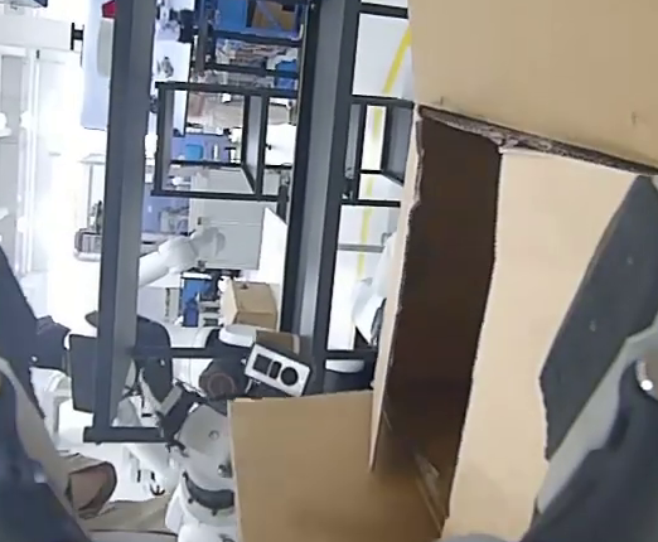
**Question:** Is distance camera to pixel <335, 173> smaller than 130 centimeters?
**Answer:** Yep

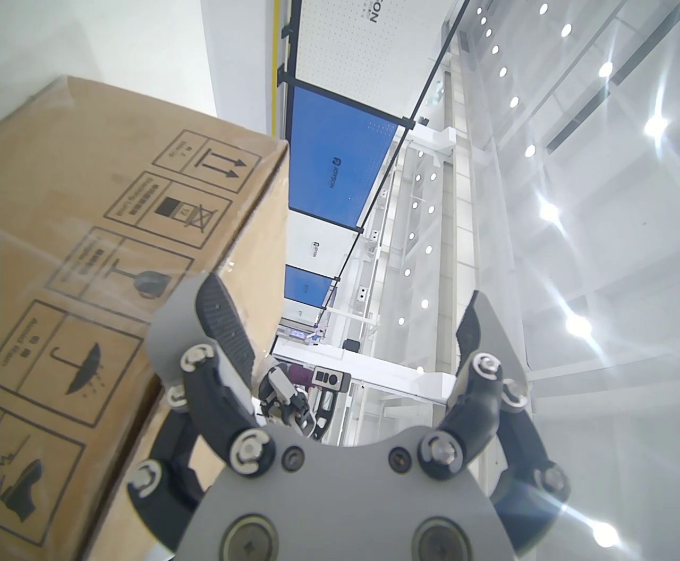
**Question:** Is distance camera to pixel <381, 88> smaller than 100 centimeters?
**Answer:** Nope

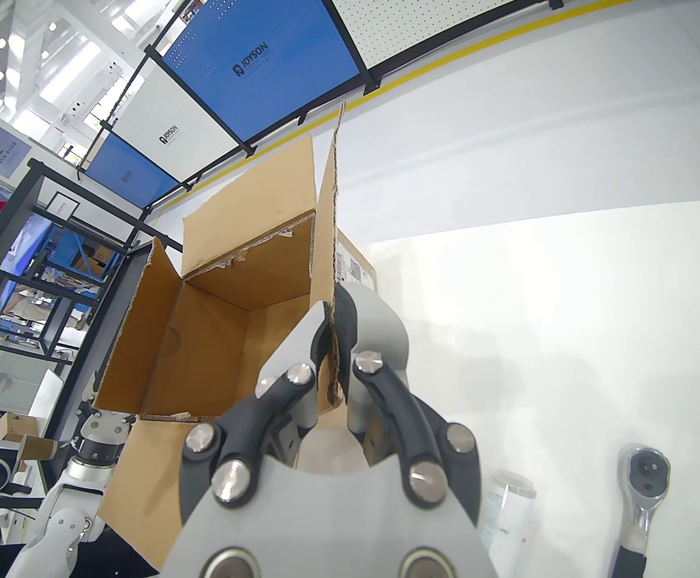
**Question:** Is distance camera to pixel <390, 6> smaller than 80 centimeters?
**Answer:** Nope

